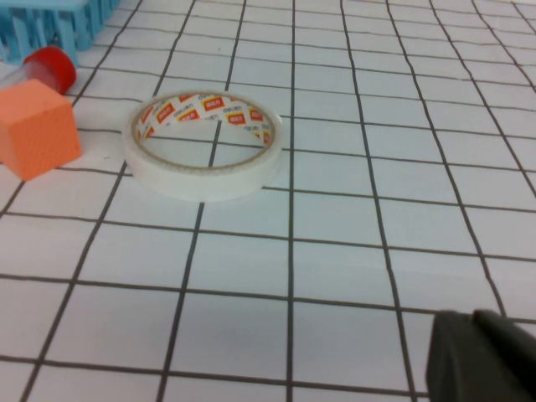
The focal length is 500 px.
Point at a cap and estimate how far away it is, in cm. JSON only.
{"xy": [51, 56], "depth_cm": 37.0}
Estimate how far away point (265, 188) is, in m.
0.33
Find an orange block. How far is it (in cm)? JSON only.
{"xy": [39, 141], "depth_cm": 30.1}
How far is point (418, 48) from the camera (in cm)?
51.7
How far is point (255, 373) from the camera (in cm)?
22.9
